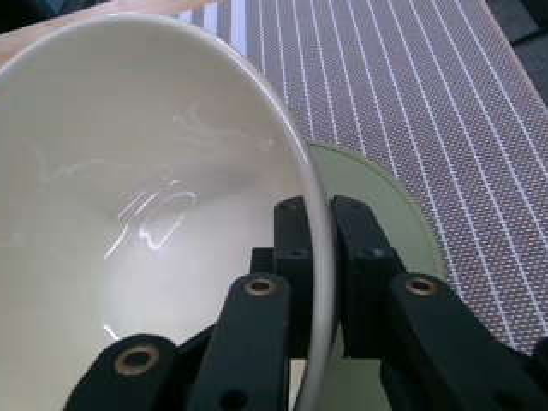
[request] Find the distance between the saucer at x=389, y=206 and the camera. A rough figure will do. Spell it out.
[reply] one hundred seventy-one millimetres
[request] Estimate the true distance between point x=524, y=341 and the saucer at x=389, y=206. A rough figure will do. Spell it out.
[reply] seventy-four millimetres
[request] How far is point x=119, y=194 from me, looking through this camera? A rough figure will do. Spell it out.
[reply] one hundred seventy-seven millimetres
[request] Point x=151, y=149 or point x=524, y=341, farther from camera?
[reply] point x=151, y=149
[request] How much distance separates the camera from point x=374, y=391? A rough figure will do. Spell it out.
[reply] one hundred thirty-seven millimetres
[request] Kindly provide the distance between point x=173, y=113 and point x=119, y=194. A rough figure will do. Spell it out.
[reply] fifty-one millimetres
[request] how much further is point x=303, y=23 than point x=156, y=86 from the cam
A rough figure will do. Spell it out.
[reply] one hundred nineteen millimetres
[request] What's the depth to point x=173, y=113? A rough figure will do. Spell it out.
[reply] one hundred fifty-two millimetres
